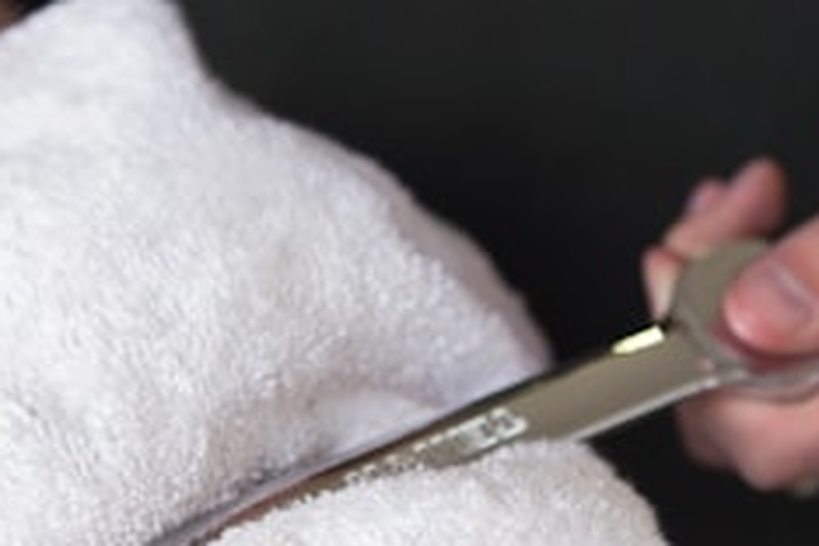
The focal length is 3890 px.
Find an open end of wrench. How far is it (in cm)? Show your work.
Pixel: (722, 344)
Edge pixels: (684, 267), (803, 397)
Apparent span = √((803 - 684)² + (397 - 267)²) = 176 px
True span ≈ 4.1 cm
Distance from the camera = focal length × true span / apparent span = 3890 × 4.1 / 176 = 90.6 cm
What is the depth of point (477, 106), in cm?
102.1
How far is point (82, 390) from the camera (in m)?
0.78
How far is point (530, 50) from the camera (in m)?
1.01
